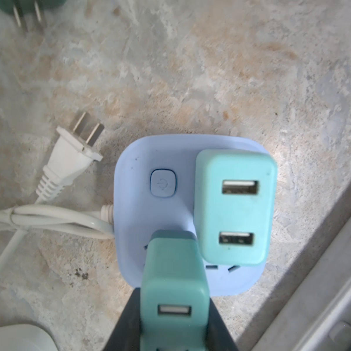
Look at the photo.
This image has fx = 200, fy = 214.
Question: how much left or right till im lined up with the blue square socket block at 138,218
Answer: Left: 15 mm.

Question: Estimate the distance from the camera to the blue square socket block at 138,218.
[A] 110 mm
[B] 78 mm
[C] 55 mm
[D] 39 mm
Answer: [A] 110 mm

